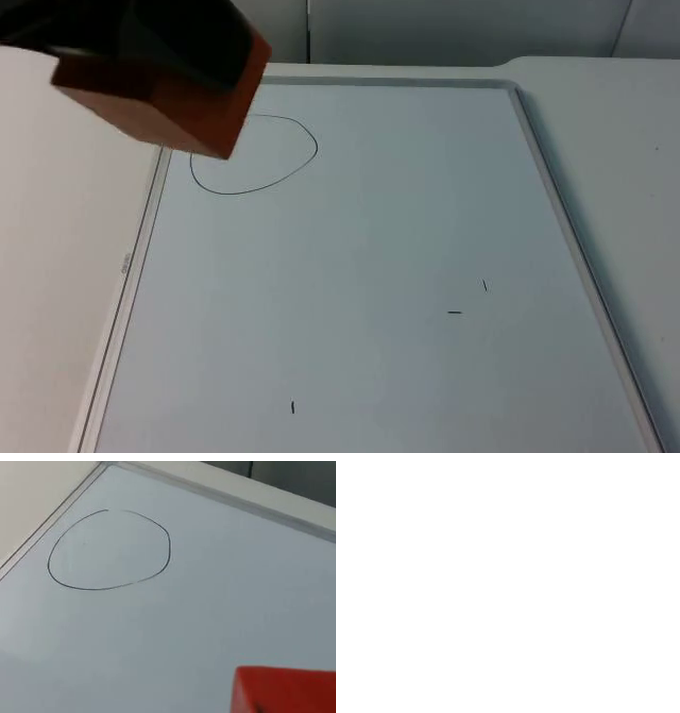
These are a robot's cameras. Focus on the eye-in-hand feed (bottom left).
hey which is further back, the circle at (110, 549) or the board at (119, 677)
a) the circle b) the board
a
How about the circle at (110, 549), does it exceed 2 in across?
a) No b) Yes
b
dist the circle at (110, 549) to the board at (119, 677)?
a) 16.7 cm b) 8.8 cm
a
